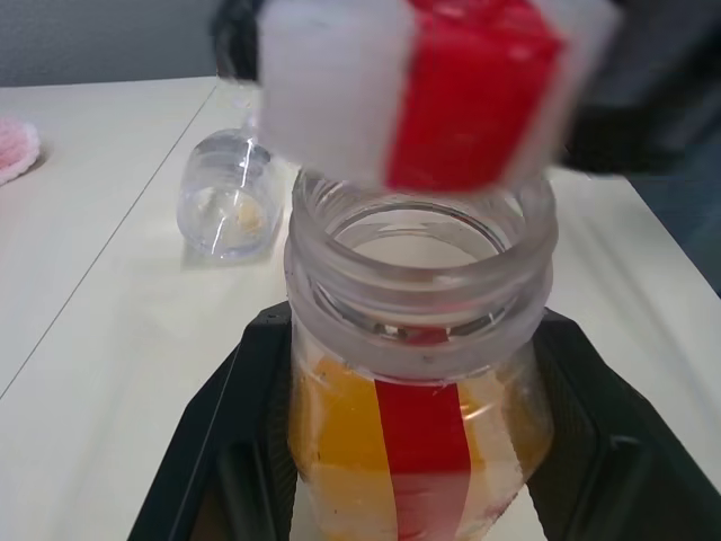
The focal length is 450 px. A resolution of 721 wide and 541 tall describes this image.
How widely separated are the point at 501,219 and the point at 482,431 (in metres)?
0.032

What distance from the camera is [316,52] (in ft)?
0.199

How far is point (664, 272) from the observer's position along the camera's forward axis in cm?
28.0

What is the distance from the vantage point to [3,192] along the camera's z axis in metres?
0.387

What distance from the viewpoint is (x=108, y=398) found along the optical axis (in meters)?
0.227

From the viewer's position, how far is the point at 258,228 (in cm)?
30.2

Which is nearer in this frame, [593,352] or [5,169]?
[593,352]

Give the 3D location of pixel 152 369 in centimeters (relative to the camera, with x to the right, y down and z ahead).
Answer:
(-11.3, 5.3, 23.9)

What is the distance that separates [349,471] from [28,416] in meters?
0.236

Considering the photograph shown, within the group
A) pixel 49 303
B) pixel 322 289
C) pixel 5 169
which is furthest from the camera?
pixel 5 169

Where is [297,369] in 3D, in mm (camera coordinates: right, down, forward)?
(-10, 15, 69)

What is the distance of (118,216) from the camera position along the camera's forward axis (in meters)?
0.345

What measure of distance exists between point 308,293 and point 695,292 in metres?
0.292

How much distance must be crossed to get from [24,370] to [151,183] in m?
0.186

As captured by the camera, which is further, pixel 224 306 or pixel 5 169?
pixel 5 169

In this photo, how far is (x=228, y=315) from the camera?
265 mm

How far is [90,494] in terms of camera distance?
191 millimetres
